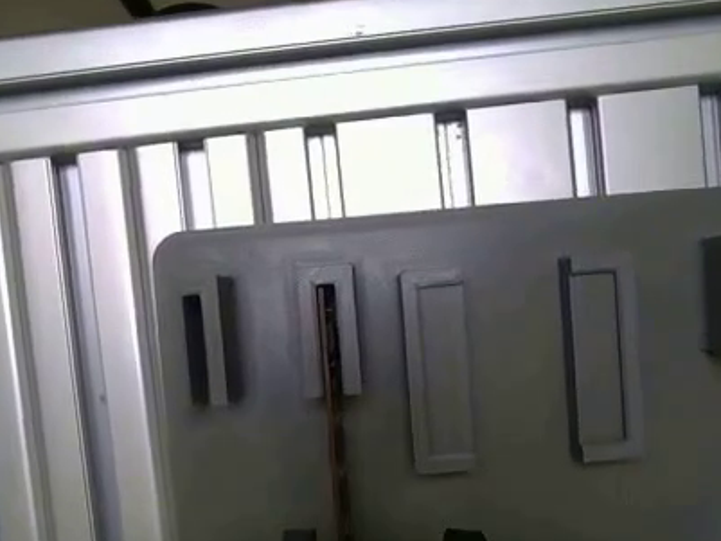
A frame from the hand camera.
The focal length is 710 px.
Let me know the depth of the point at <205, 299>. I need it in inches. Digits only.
7.4
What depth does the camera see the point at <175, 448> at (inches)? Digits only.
8.2
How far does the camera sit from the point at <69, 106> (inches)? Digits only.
8.6
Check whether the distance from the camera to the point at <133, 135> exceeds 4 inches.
yep
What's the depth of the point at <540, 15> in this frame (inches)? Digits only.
8.7
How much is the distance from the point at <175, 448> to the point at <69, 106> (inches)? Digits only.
4.3
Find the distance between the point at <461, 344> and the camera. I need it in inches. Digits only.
8.0
